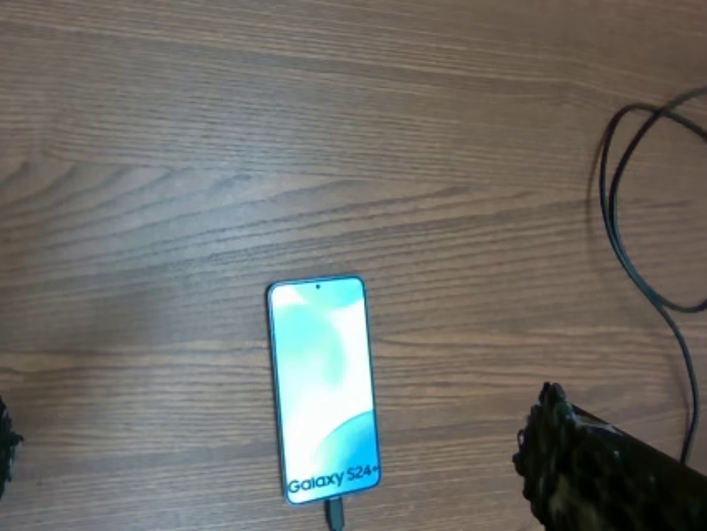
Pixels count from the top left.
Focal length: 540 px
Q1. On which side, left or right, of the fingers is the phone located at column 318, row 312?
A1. Right

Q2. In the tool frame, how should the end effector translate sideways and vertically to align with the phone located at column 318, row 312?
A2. Right by 0.031 metres, then down by 0.154 metres

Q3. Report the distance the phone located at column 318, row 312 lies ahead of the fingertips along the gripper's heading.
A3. About 0.259 metres

